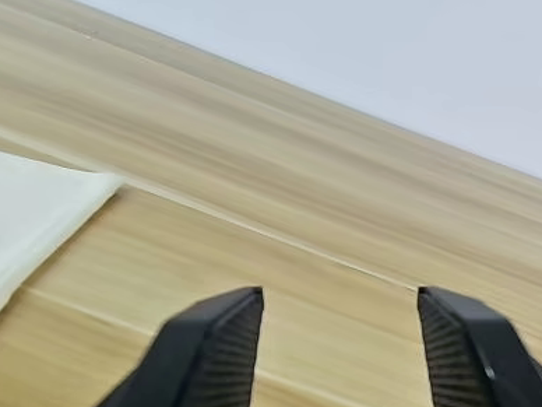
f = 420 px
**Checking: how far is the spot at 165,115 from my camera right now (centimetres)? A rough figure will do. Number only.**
39

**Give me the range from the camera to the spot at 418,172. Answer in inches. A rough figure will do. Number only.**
17

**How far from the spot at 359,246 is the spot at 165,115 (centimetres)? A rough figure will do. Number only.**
21

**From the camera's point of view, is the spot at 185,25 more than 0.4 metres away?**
Yep

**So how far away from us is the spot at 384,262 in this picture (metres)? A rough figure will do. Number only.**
0.29

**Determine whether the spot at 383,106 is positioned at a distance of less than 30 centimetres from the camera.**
Nope

